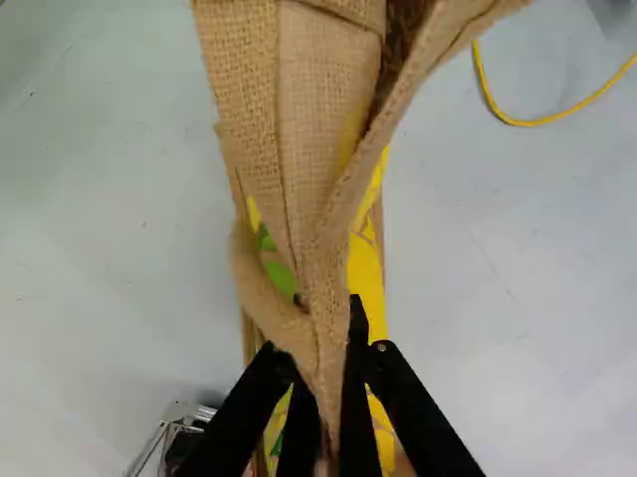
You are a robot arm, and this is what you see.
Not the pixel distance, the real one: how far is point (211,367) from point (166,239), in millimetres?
336
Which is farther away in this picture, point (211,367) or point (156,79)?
point (211,367)
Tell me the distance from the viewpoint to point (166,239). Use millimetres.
526
